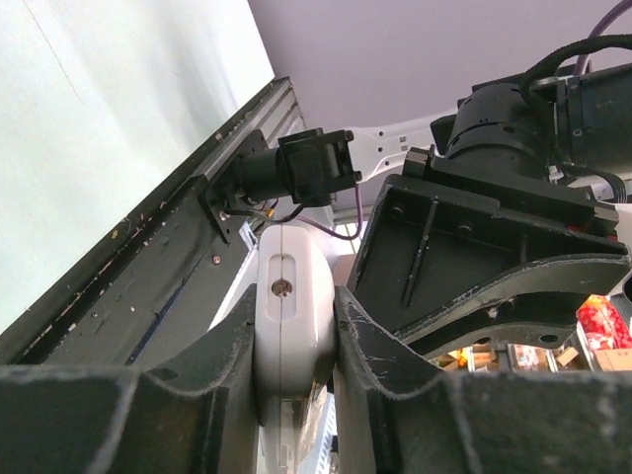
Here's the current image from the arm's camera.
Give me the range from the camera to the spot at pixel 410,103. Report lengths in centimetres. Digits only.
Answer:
75.4
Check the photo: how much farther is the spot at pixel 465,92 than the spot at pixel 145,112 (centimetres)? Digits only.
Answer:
31.6
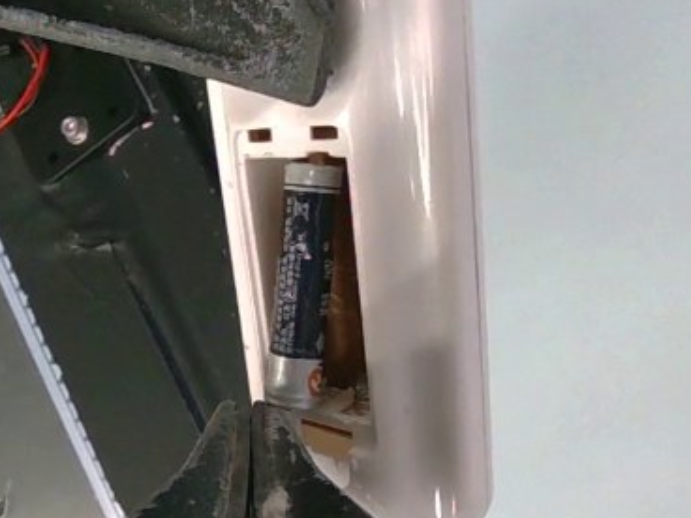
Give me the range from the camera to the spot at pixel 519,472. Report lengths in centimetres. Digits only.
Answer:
33.2
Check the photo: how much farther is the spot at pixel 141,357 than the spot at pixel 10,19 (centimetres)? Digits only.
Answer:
24.8
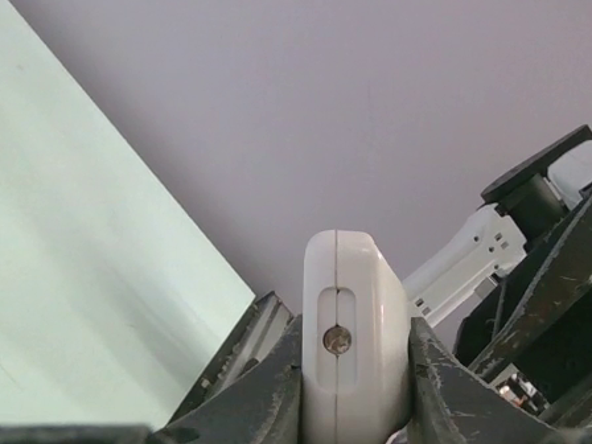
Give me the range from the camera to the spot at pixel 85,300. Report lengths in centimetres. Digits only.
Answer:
50.7
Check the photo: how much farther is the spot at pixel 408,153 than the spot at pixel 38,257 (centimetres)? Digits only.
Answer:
28.9
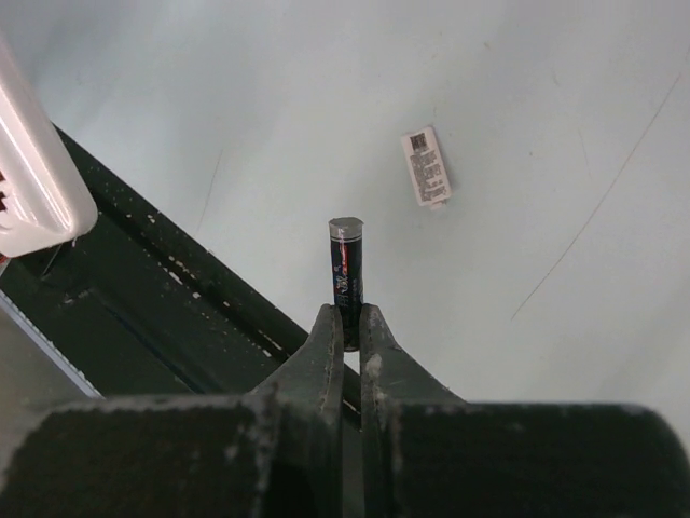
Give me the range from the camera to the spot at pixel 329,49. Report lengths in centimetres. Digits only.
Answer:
36.1
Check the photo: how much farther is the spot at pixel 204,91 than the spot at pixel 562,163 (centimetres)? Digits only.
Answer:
8.9
